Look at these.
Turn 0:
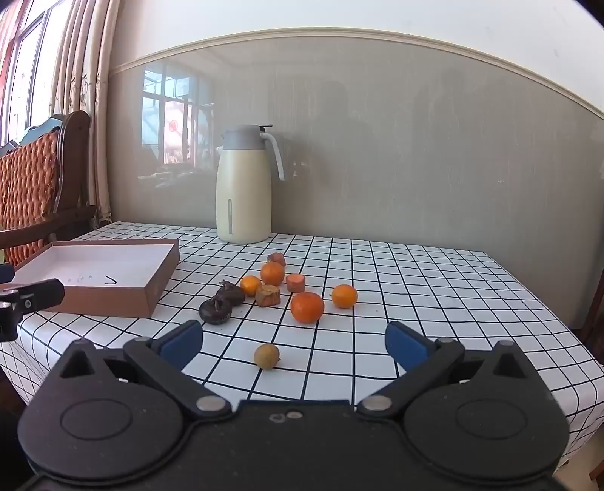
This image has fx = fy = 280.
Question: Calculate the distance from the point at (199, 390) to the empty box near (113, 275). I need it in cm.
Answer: 49.7

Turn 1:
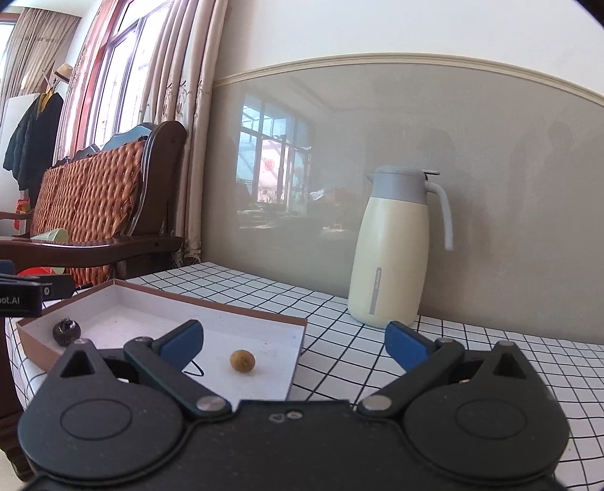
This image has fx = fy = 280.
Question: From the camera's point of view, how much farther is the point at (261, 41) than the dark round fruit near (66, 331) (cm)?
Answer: 40.4

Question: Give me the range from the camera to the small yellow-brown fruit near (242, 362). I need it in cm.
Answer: 29.6

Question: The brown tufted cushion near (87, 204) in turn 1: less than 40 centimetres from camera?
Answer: no

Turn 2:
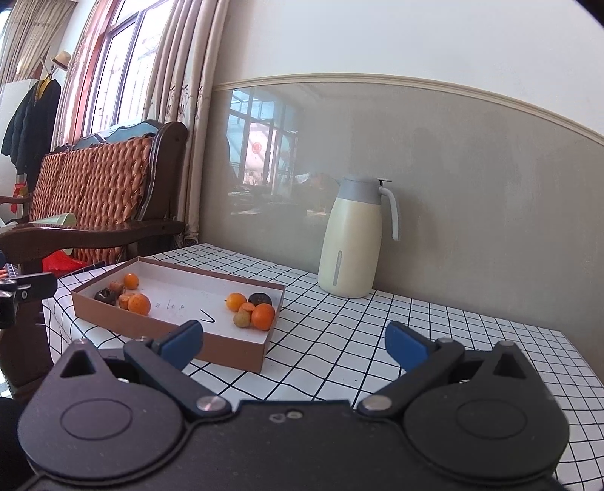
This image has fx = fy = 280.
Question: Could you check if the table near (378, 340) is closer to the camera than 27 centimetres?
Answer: no

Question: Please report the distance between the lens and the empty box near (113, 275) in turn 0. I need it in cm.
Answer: 44.6

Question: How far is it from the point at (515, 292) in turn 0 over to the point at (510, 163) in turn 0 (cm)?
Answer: 39.7

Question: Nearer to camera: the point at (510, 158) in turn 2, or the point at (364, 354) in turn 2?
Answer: point at (364, 354) in turn 2

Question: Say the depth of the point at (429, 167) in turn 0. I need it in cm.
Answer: 63.9

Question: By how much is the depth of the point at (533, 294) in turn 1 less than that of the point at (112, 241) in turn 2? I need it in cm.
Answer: 22.0

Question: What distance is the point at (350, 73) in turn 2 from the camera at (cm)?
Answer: 65.5

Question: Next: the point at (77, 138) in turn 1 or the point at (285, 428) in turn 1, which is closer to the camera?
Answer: point at (285, 428) in turn 1

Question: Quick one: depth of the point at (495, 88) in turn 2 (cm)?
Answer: 50.1

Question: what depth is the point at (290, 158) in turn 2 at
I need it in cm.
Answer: 77.9

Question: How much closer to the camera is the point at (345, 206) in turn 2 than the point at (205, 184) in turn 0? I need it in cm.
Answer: 16.4

